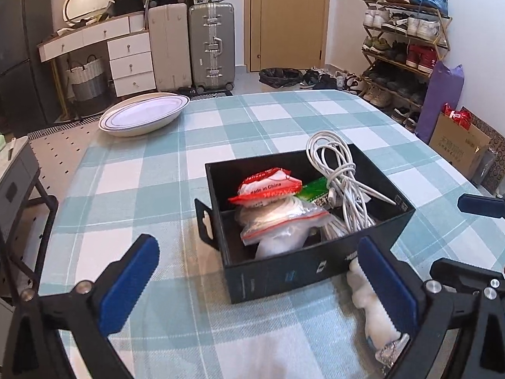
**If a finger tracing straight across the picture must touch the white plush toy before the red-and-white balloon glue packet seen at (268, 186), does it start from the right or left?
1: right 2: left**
1: right

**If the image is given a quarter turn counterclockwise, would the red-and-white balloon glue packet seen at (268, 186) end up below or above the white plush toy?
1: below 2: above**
1: below

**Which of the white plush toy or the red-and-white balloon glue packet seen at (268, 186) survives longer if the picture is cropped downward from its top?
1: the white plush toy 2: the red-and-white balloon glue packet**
1: the white plush toy

